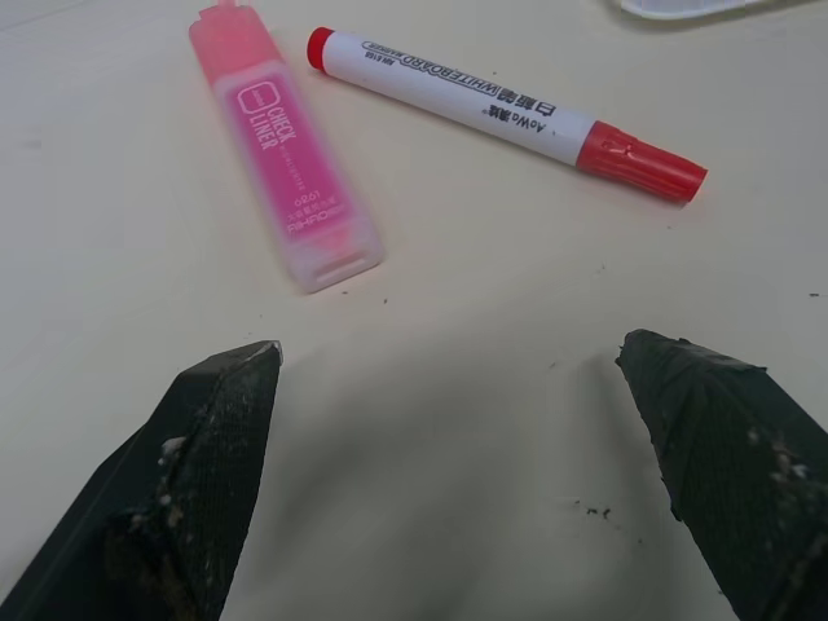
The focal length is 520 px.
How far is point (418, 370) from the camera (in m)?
0.124
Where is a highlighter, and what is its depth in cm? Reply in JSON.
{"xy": [286, 196], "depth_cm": 13.2}
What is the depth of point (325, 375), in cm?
12.5
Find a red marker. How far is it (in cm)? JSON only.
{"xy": [503, 113], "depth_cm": 14.4}
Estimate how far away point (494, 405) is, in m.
0.119
